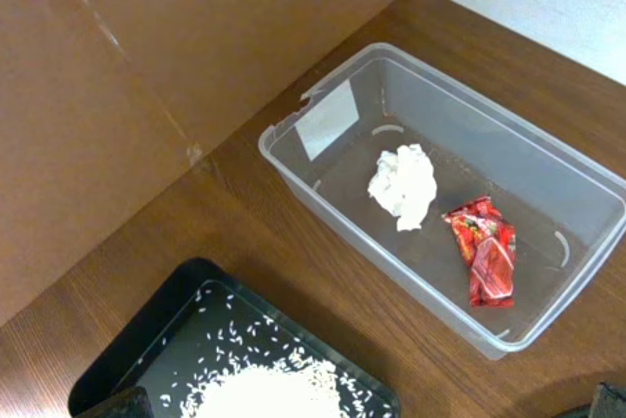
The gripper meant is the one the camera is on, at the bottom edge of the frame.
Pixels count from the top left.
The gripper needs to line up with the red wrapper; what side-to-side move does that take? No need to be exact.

right: 10 cm

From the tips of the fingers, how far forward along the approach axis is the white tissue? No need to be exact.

around 40 cm

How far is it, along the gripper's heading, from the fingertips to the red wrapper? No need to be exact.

around 33 cm

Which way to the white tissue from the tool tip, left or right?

right

